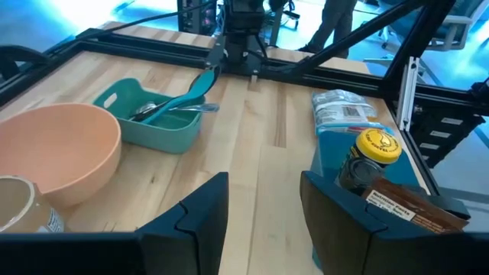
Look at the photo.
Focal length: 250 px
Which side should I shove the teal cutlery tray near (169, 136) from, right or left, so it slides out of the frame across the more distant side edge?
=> left
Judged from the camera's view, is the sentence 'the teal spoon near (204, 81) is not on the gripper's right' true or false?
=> true
